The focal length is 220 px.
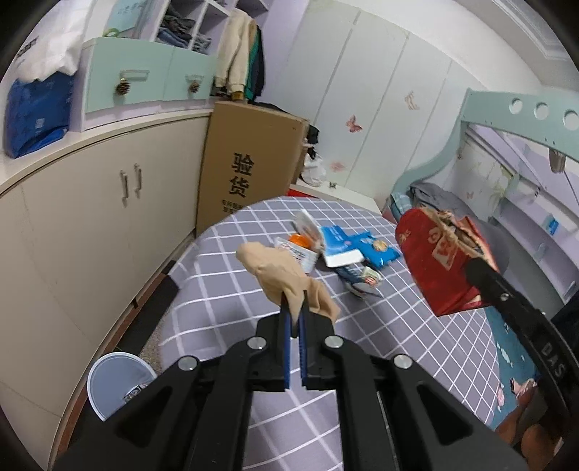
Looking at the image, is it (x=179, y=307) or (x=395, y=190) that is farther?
(x=395, y=190)

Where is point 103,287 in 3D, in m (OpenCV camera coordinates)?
(-0.653, 0.158, 0.559)

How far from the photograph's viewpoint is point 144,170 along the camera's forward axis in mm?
626

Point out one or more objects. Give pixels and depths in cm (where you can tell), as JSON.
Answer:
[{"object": "orange cap", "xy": [299, 240], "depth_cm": 33.0}, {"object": "bed", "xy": [495, 246]}, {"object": "crumpled tan wad", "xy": [280, 274], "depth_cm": 11.0}, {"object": "grey checked table", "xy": [224, 290], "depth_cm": 23.0}, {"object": "small wrapper", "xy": [367, 277]}, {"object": "pale blue bin", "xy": [116, 380]}]

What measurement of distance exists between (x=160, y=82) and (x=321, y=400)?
98.9 centimetres

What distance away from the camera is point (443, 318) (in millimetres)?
291

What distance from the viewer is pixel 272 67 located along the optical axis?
1.191 m

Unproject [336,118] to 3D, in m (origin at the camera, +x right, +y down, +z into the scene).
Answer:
(0.332, -0.896, 1.412)

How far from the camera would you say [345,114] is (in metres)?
1.387

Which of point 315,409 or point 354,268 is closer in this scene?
point 315,409

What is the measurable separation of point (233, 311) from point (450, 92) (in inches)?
78.49

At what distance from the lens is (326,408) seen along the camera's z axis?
0.154 meters

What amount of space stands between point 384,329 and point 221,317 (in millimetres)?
194

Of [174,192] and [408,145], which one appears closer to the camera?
[174,192]

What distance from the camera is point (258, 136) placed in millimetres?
909

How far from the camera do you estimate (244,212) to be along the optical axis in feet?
1.210

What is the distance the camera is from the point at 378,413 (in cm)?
4.1

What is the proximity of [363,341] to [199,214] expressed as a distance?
1.163 metres
